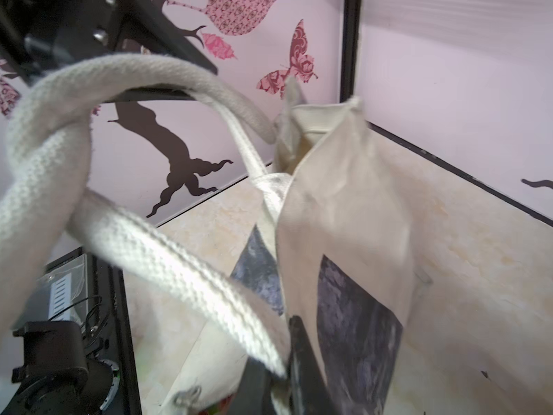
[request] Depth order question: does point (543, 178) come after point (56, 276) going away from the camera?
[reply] no
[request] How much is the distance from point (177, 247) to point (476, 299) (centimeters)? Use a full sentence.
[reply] Going straight from point (177, 247) to point (476, 299) covers 45.7 cm.
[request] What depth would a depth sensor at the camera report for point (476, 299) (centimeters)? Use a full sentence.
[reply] The camera depth at point (476, 299) is 35.7 cm.
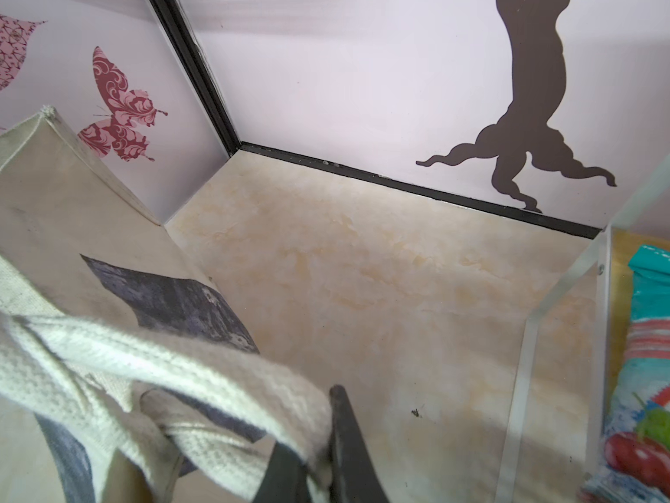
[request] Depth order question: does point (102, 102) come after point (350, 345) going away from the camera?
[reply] yes
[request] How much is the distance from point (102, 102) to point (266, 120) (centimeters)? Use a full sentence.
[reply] Going straight from point (102, 102) to point (266, 120) covers 29.1 cm.
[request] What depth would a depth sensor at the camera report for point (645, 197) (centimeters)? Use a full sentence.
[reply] The camera depth at point (645, 197) is 20.4 cm.
